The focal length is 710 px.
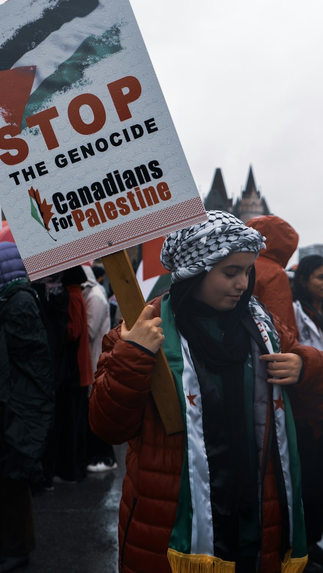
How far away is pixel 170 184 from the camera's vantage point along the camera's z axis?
1992mm

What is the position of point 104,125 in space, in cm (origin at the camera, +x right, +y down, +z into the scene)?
(-16, -45, 198)

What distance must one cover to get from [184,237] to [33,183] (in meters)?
0.48

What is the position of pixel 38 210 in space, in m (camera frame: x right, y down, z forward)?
(-0.35, -0.22, 2.02)

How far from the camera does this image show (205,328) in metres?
2.14

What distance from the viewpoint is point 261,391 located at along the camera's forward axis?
6.99 ft

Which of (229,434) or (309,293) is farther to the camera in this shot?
(309,293)

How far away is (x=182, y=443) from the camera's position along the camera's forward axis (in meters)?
2.07

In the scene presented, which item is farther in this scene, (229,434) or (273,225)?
(273,225)

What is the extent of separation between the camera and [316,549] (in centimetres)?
449

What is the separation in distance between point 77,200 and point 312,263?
9.36ft

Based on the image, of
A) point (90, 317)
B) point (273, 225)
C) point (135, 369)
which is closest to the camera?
point (135, 369)

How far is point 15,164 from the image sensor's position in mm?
2005

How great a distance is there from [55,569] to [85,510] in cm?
114

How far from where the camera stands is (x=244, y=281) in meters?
2.12

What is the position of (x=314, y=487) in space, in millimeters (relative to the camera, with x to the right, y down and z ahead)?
(901, 1181, 4267)

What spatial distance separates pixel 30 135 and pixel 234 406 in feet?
3.20

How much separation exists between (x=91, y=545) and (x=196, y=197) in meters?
3.36

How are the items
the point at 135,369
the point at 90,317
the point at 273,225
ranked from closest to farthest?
1. the point at 135,369
2. the point at 273,225
3. the point at 90,317

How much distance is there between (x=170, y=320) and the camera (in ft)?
7.09

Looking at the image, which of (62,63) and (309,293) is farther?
(309,293)

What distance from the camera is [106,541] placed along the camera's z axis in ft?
15.6

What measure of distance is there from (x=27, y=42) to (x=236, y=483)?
1.39 meters
